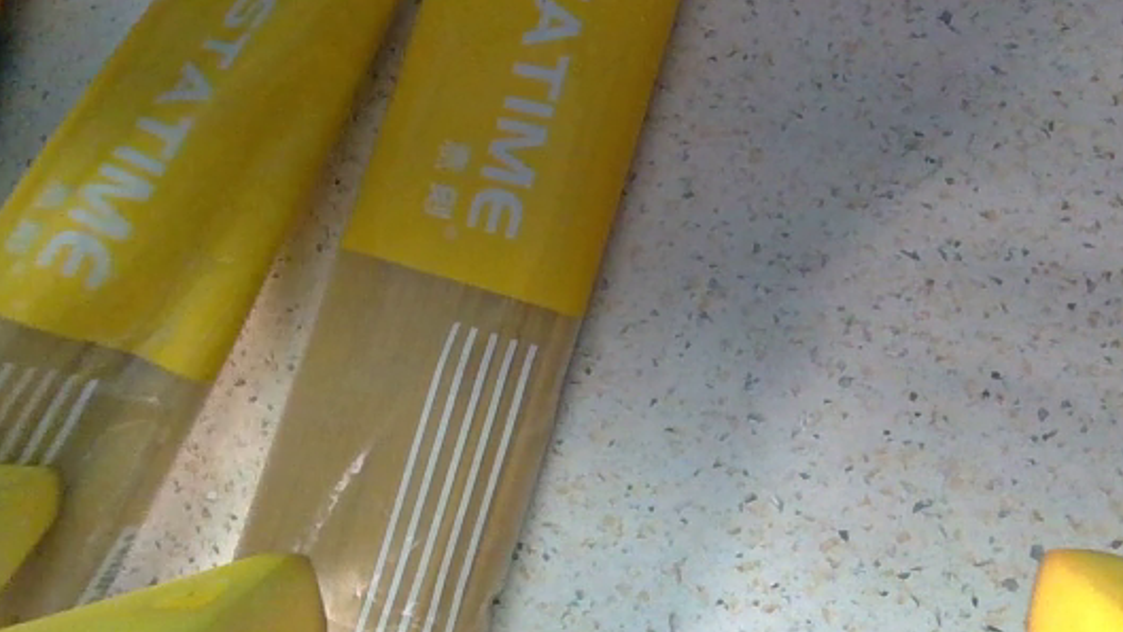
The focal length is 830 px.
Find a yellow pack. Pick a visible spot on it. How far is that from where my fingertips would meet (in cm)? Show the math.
Where the fingertips would meet: at (673, 594), depth ≈ 9.3 cm
Yellow pack: at (128, 255), depth ≈ 23.6 cm
Ahead = object depth - fingertip depth = 23.6 - 9.3 = 14.3 cm
Right of the fingertips ≈ -15.4 cm
Down from the fingertips ≈ -4.3 cm
Distance = √(ahead² + right² + down²) = √(14.3² + (-15.4)² + (-4.3)²) = 21.5 cm
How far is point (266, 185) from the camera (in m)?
0.253
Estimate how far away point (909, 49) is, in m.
0.233
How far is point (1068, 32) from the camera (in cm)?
22.1
